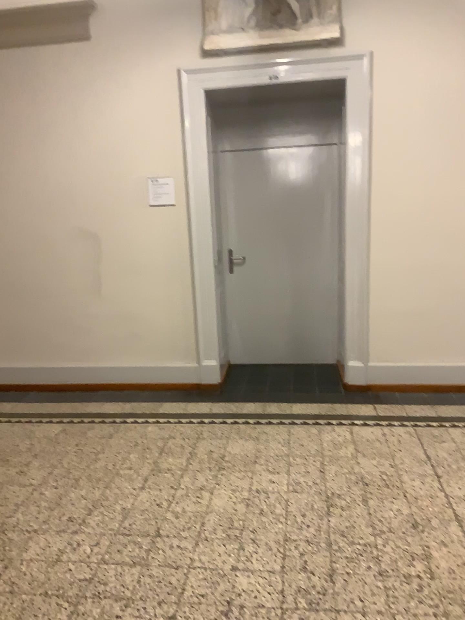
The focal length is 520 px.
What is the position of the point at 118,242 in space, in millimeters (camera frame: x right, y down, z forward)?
(-916, -496, 4188)

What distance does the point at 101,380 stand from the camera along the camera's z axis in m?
4.43

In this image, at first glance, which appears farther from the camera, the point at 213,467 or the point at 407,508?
the point at 213,467

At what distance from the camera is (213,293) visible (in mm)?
4188

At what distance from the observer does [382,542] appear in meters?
2.29

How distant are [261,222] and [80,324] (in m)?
1.82

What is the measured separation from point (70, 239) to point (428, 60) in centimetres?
302

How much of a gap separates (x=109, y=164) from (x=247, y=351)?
6.86 ft

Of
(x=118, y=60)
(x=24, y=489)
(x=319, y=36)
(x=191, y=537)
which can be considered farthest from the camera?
(x=118, y=60)

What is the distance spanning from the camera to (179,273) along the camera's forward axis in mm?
4180

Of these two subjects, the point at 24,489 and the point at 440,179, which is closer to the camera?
the point at 24,489

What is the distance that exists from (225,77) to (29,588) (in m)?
3.37

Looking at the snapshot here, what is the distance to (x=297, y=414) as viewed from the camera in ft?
12.2

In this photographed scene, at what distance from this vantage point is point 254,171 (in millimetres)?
4555

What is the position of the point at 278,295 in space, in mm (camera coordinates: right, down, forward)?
(435, -71, 4762)

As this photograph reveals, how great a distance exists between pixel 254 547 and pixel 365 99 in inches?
120

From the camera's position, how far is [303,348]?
4.84m

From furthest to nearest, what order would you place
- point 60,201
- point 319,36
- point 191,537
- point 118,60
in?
point 60,201, point 118,60, point 319,36, point 191,537

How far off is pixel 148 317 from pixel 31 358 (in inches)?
44.5

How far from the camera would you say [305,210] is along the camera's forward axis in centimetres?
458

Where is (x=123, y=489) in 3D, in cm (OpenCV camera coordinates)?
(-59, 102, 281)

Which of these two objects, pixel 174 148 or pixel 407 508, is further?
pixel 174 148

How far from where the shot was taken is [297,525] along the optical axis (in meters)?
2.44
